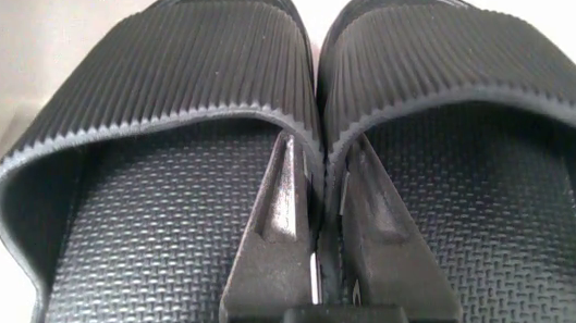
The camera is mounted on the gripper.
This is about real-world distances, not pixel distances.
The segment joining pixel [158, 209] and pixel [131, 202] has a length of 11 millimeters.
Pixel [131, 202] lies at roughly 129 millimeters from the camera.
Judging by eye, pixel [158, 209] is 127 millimeters from the camera.
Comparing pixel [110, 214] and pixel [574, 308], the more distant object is pixel [110, 214].
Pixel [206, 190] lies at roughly 127 millimeters from the camera.
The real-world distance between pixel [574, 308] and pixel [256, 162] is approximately 108 millimeters.
